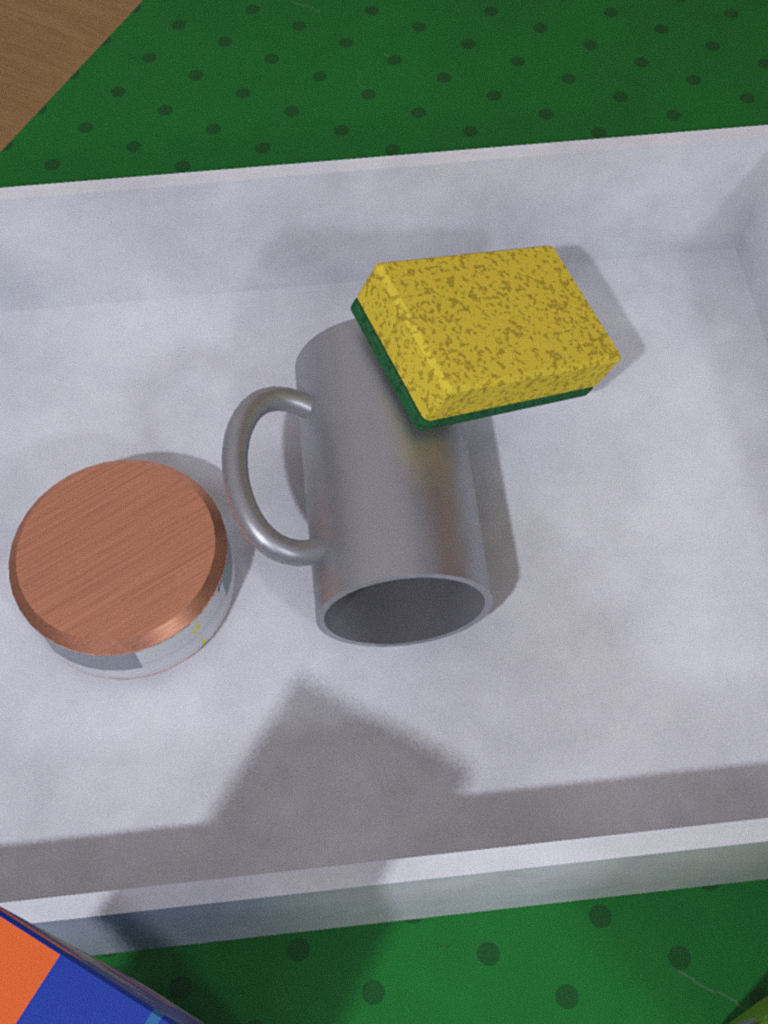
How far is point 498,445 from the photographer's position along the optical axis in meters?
0.499

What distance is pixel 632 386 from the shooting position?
51.4cm

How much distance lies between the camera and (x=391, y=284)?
1.373ft

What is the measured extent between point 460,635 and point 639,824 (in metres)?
0.099

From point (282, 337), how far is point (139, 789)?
217 millimetres

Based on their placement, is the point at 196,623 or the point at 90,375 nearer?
the point at 196,623

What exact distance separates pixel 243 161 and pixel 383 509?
264 millimetres

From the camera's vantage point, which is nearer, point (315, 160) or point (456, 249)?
point (456, 249)

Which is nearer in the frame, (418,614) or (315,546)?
(315,546)

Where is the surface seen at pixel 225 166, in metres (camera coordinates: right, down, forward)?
(-0.082, -0.179, 0.584)

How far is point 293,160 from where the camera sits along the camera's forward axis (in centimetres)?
58.6

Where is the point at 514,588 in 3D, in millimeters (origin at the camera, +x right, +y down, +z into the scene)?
(54, 32, 466)

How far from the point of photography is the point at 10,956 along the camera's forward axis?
217 mm

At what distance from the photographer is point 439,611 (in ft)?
1.488

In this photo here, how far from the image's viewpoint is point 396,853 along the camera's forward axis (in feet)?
1.363

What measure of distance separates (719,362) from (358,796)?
10.20 inches

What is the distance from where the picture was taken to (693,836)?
347 mm
